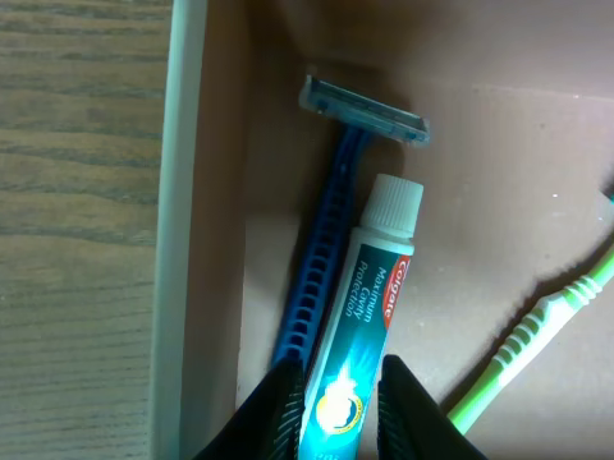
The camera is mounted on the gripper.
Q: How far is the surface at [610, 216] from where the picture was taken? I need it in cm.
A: 15.0 cm
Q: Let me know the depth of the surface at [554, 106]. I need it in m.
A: 0.148 m
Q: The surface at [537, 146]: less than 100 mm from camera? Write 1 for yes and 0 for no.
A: 0
